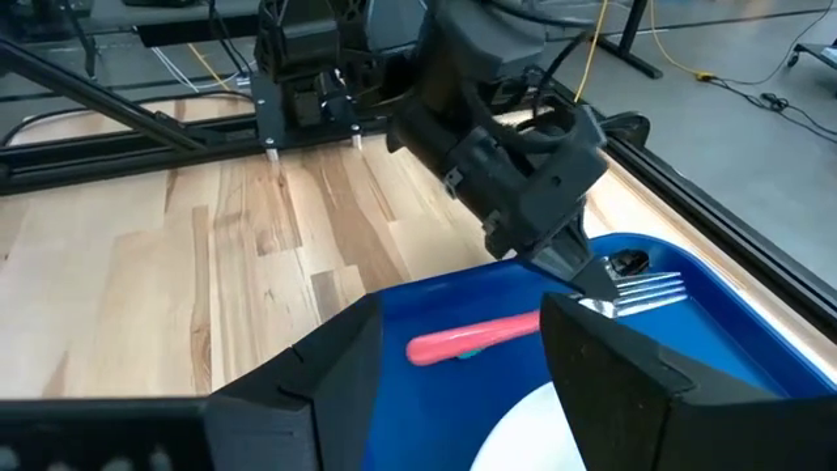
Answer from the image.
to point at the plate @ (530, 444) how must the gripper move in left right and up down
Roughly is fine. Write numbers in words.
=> right: five centimetres, down: sixteen centimetres
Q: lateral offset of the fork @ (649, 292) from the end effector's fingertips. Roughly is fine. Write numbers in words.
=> right: nineteen centimetres
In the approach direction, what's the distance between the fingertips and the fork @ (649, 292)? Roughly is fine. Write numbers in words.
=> twenty-five centimetres
